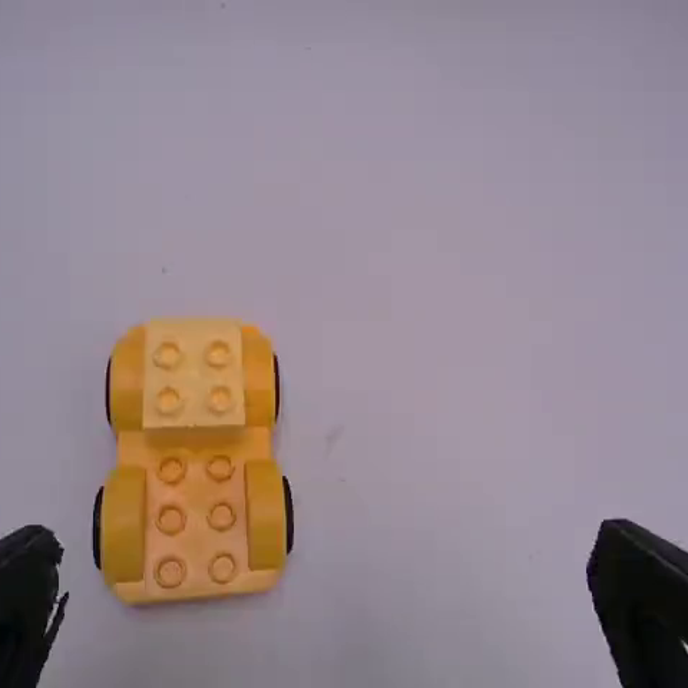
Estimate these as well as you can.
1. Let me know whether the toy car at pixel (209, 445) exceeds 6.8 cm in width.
No.
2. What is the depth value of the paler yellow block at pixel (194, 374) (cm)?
Approx. 18.3 cm.
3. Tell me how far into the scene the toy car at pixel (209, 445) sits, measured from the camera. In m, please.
Approx. 0.189 m.
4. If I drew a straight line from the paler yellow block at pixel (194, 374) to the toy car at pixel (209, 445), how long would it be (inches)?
Approx. 1.0 in.
